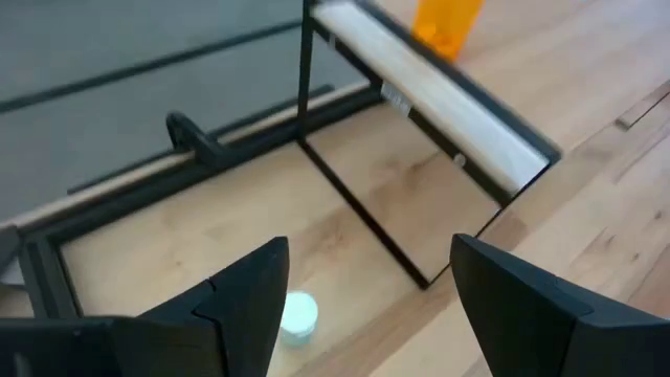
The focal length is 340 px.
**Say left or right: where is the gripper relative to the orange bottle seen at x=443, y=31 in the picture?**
left

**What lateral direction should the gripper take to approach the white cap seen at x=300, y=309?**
left

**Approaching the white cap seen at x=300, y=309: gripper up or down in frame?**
down

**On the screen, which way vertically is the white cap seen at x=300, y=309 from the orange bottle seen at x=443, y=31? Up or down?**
down

